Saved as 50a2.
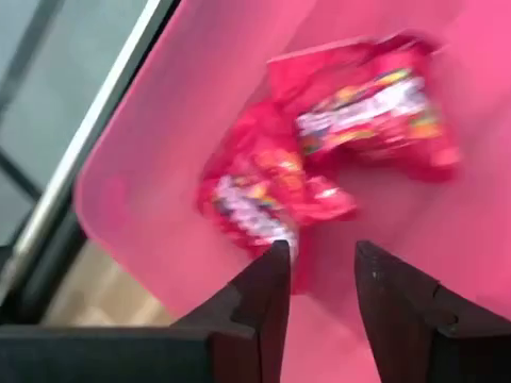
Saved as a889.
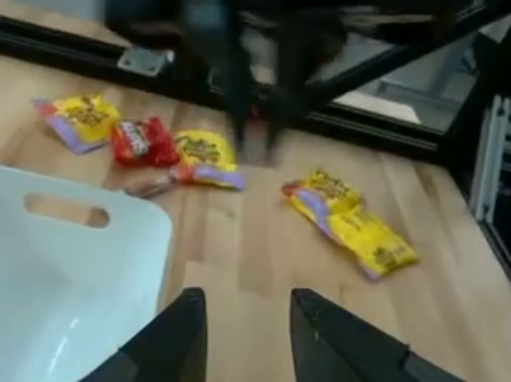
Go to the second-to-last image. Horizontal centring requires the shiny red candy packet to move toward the left.
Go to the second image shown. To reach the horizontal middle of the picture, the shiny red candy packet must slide right.
